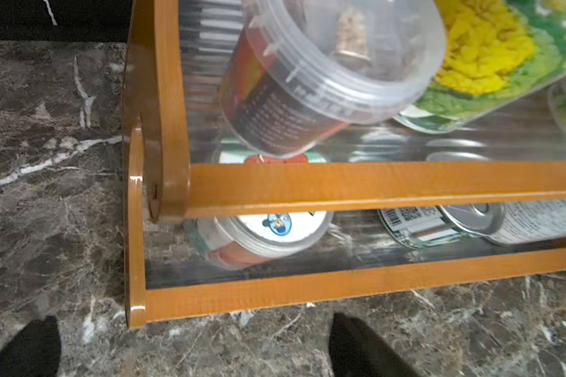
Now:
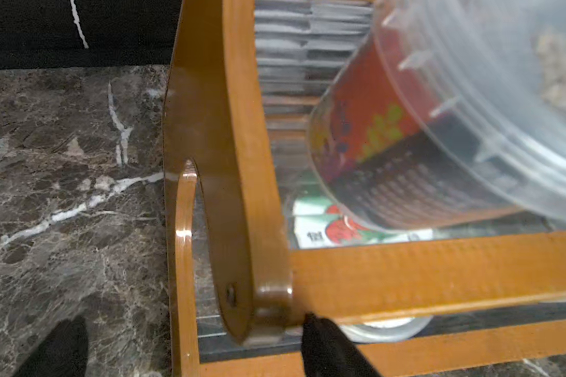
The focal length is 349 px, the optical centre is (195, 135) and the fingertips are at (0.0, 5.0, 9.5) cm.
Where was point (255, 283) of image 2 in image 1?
[164, 180]
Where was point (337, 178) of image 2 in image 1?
[235, 115]
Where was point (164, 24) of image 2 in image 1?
[126, 6]
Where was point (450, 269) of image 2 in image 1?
[311, 179]
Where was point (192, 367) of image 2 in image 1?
[139, 289]
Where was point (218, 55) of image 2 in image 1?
[151, 27]
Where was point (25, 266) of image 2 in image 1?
out of view
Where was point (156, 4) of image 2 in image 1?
out of view
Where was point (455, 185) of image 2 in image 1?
[290, 105]
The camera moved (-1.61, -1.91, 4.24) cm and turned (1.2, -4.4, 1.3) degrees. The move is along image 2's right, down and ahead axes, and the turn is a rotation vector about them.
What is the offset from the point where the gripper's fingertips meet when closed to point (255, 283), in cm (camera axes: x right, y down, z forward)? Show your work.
Match in image 1: (164, 180)
Lens distortion: small
Without the rotation = (164, 180) rotated by (-1.2, 4.4, -1.3) degrees = (192, 188)
Disparity in y = 188 − 283 = -95 px
Pixels from centre = 188 − 135 = 53 px
Depth = (focal length × move down − pixels from centre × move ahead) / disparity = (349 × (-1.91) − 53 × 4.24) / (-95) = (-666.59 − 224.72) / (-95) = -891.31 / (-95) = 9.4 cm
Right of the camera ≈ 1.6 cm
Down from the camera ≈ 3.7 cm
Offset = (right, down, depth) − fingertips = (1.6, 3.7, 9.4) − (0.0, 5.0, 9.5) = (1.6, -1.3, -0.1) cm
Between the fingers? maybe
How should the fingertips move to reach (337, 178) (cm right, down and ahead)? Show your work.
Match in image 1: (235, 115)
Lens distortion: small
Without the rotation = (235, 115) rotated by (-1.2, 4.4, -1.3) degrees = (262, 121)
Disparity in x = 262 − 337 = -75 px
Pixels from centre = 262 − 195 = 67 px
Depth = (focal length × move right − pixels from centre × move ahead) / disparity = (349 × (-1.61) − 67 × 4.24) / (-75) = (-561.89 − 284.08) / (-75) = -845.97 / (-75) = 11.3 cm
Right of the camera = (x − centre x) × depth / focal length = (337 − 195) × 11.3 / 349 = 4.6 cm
Down from the camera = (y − centre y) × depth / focal length = (178 − 135) × 11.3 / 349 = 1.4 cm
Offset = (right, down, depth) − fingertips = (4.6, 1.4, 11.3) − (0.0, 5.0, 9.5) = (4.6, -3.6, 1.8) cm
Between the fingers? no
